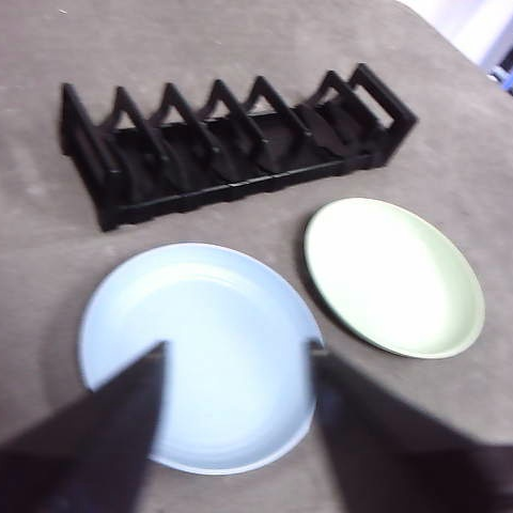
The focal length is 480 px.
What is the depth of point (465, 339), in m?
0.499
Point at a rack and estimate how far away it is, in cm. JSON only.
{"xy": [231, 144], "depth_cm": 55.9}
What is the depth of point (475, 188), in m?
0.687
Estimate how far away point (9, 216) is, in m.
0.431
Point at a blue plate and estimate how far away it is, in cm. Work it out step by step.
Pixel: (197, 352)
Opposite edges: (121, 263), (291, 448)
Span in the image = sqrt((291 - 121)^2 + (448 - 263)^2) = 251 px
Physical span: about 19.9 cm
Depth = focal length * physical span / span in the image = 480 * 19.9 / 251 = 38.1 cm
